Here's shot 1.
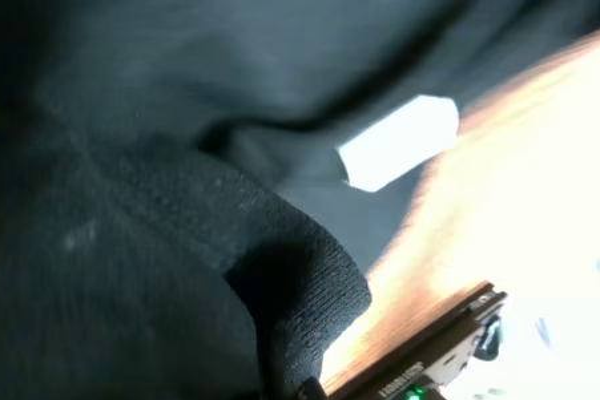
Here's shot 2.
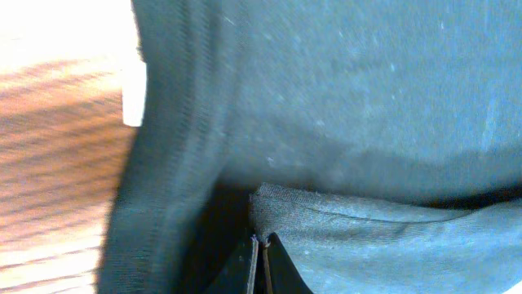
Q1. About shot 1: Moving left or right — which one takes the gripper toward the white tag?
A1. right

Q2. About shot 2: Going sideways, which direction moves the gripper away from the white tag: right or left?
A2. right

